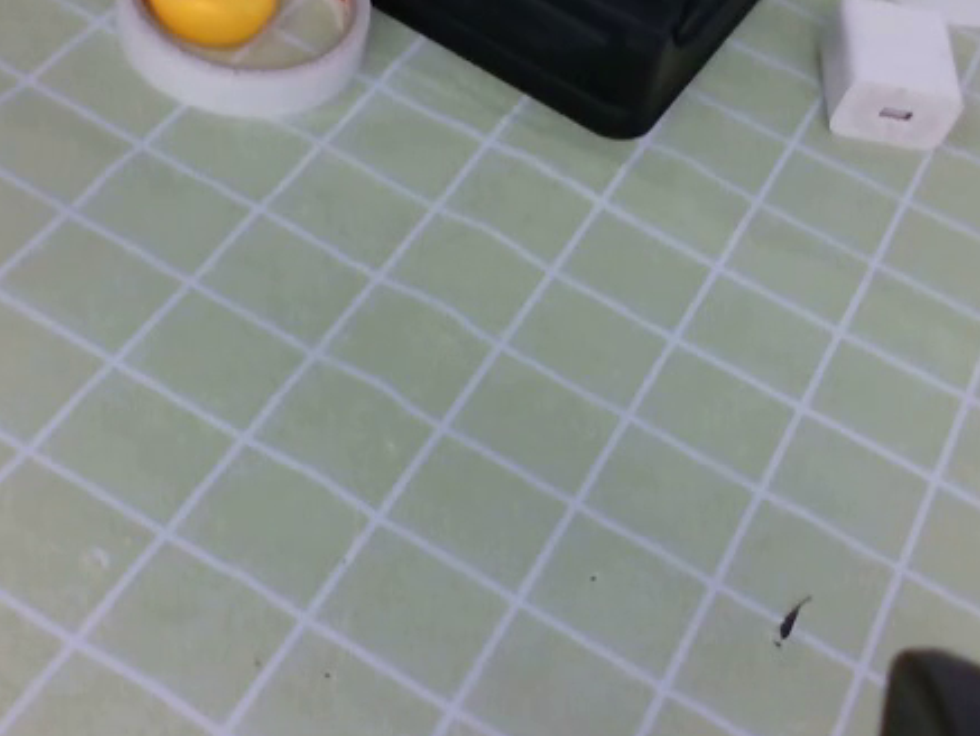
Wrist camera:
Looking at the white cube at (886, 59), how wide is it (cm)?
approx. 5.1 cm
